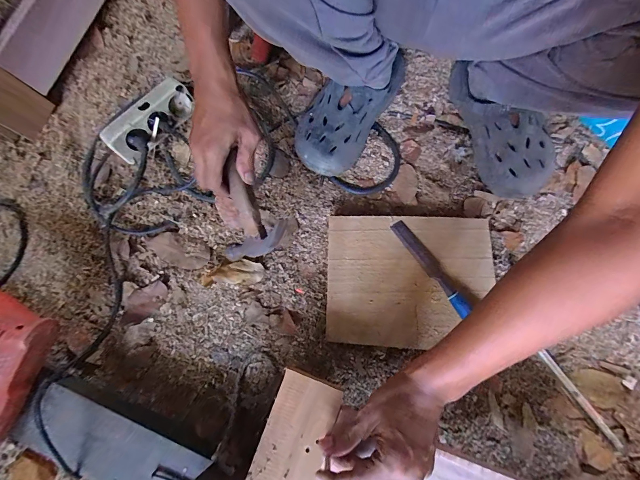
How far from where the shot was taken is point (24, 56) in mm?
491

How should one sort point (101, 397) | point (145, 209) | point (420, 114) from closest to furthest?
point (101, 397) → point (145, 209) → point (420, 114)

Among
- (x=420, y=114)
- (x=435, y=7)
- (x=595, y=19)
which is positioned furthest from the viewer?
(x=420, y=114)

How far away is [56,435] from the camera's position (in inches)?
15.52

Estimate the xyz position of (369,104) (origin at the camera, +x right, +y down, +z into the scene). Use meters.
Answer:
(0.083, -0.229, 0.526)

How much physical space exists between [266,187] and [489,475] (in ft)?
1.61

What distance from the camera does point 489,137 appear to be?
51.8 centimetres

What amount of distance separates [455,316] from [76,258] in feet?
1.97

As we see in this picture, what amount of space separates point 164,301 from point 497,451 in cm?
53.6

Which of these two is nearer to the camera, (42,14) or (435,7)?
(435,7)

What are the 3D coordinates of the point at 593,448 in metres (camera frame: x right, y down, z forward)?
(0.392, 0.299, 0.448)

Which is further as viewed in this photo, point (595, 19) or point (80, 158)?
point (80, 158)

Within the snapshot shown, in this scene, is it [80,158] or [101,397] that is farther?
[80,158]

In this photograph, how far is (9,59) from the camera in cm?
47.5

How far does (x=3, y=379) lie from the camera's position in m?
0.37

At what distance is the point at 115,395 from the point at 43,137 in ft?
1.47

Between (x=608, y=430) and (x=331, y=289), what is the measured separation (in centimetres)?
44.9

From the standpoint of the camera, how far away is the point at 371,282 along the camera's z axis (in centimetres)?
47.2

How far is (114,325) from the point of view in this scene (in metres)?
0.47

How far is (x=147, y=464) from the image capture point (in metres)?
0.39

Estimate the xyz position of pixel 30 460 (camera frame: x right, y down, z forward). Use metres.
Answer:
(-0.373, 0.284, 0.404)

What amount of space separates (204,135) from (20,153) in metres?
0.41

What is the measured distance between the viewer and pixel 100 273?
19.55 inches
